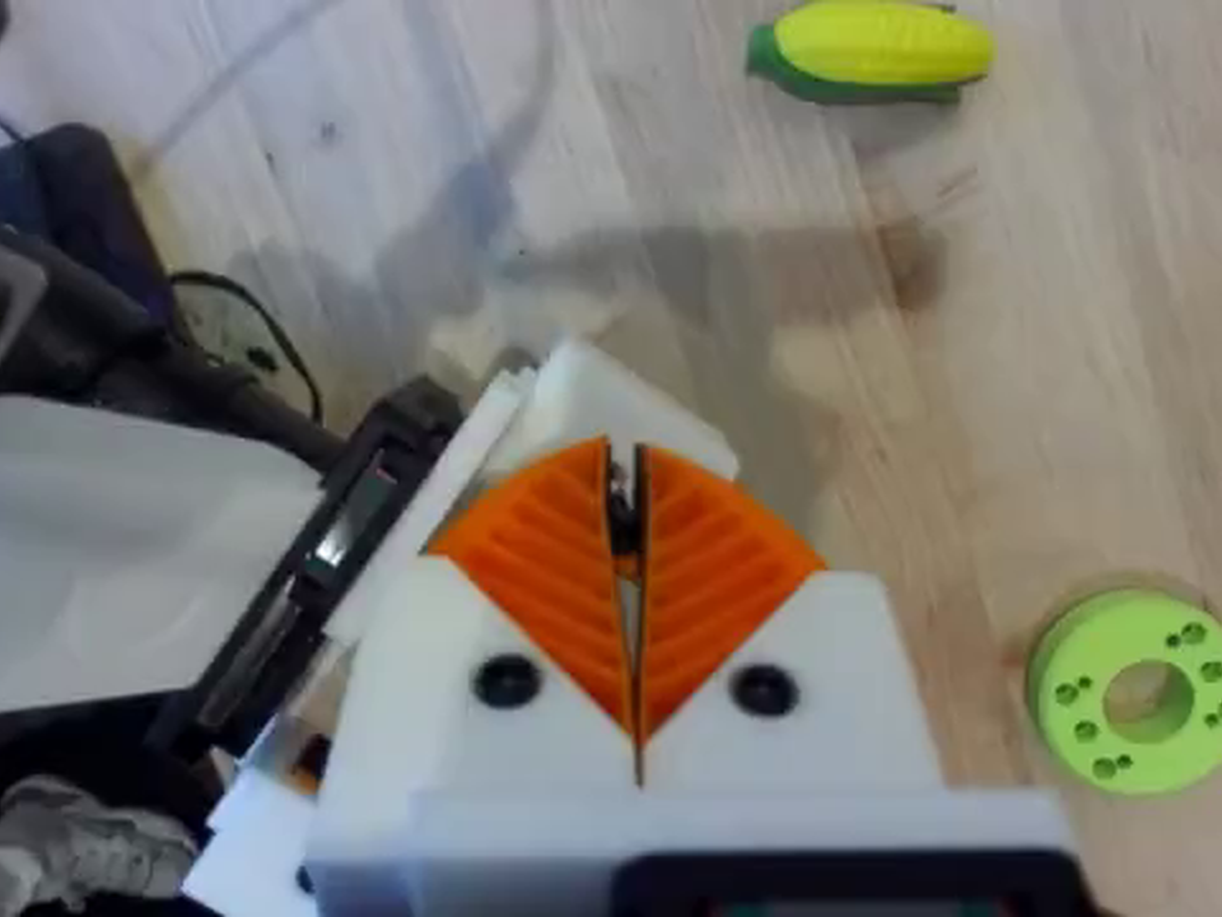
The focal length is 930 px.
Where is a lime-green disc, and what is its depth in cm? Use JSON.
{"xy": [1146, 755], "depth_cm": 39.6}
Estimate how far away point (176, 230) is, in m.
0.388
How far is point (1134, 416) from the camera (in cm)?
39.1
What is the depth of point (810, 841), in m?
0.098
